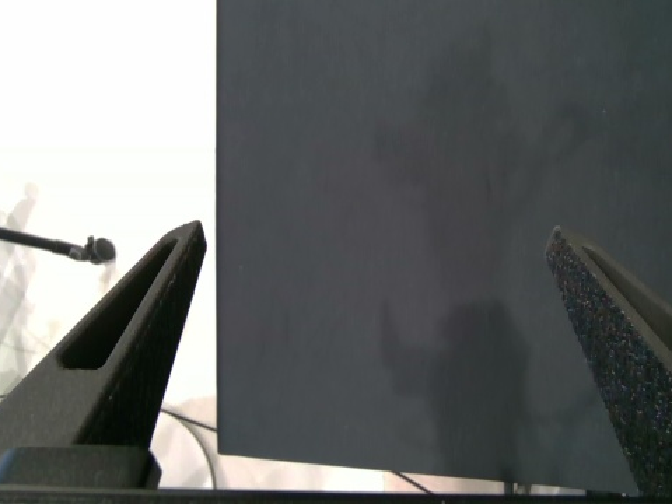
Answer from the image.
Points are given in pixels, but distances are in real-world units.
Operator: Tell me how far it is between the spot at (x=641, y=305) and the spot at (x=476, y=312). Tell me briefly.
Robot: Just about 0.331 metres.
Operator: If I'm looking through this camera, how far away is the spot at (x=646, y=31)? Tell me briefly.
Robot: Estimated at 0.392 metres.
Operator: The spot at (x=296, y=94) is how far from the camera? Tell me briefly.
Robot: Close to 0.485 metres.
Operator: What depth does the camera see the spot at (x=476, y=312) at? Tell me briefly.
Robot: Looks like 0.416 metres.
